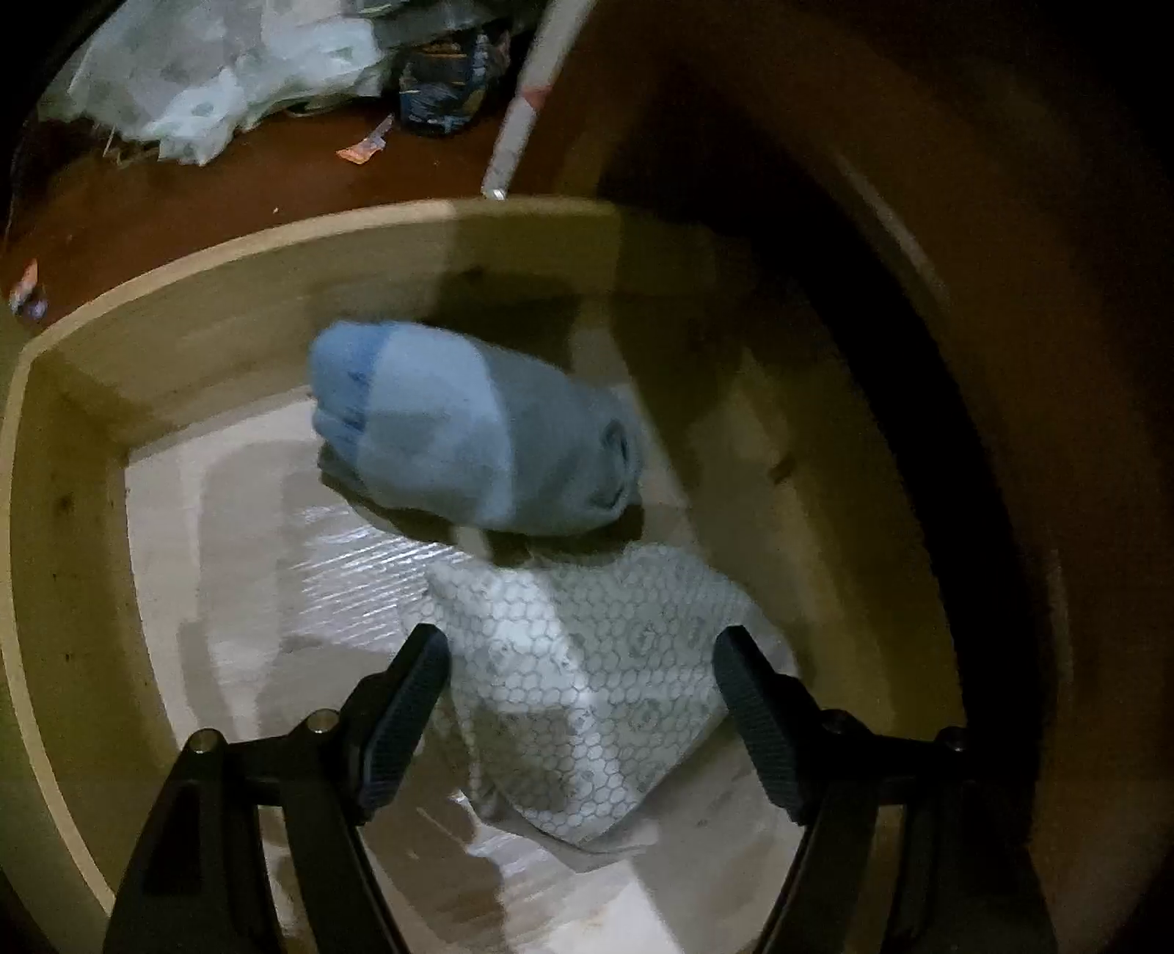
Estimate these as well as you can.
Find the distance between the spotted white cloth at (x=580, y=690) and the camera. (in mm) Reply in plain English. It's 121 millimetres away.
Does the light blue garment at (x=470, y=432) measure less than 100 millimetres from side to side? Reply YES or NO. YES.
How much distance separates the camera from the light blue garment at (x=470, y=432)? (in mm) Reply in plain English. That's 114 millimetres.
